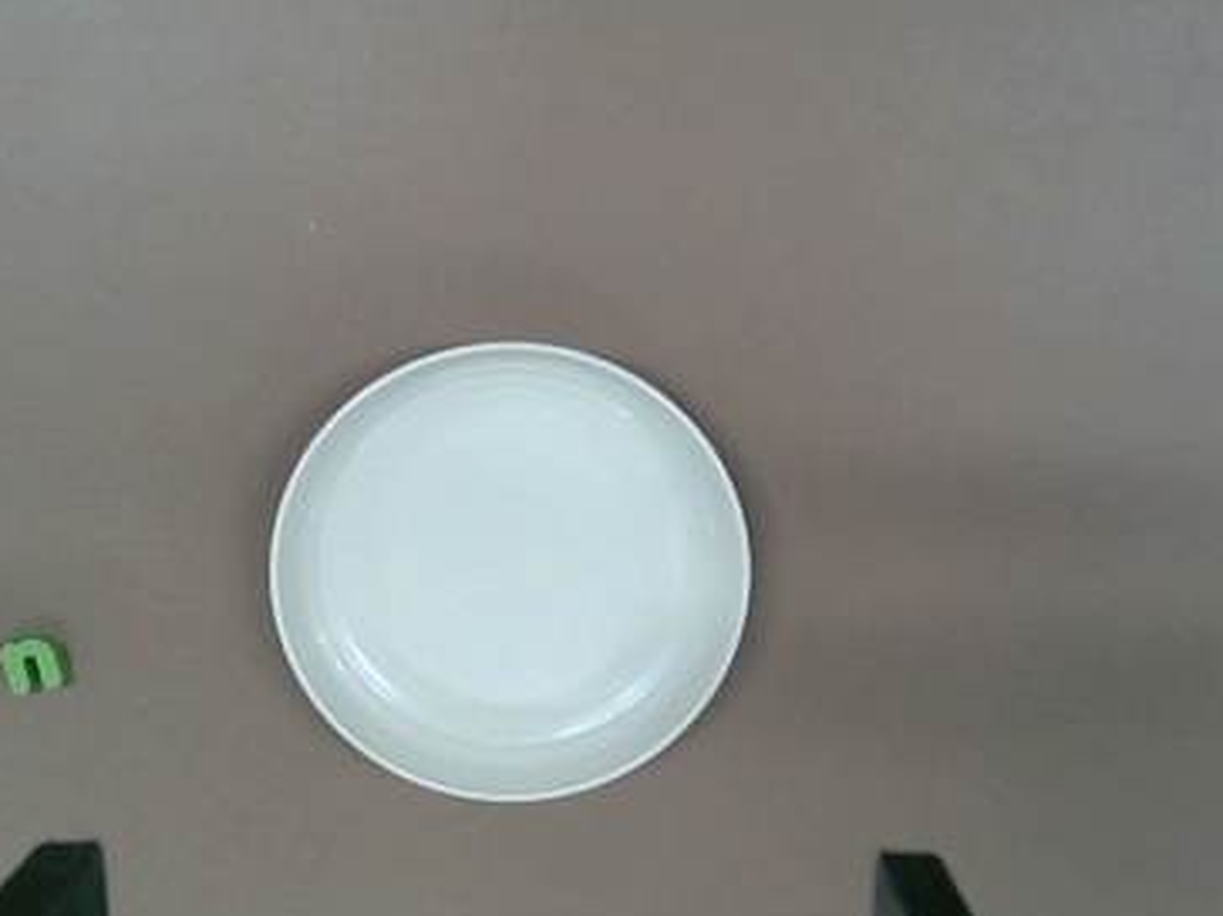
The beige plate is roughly 20 cm across.
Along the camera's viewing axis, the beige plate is 56 cm out.
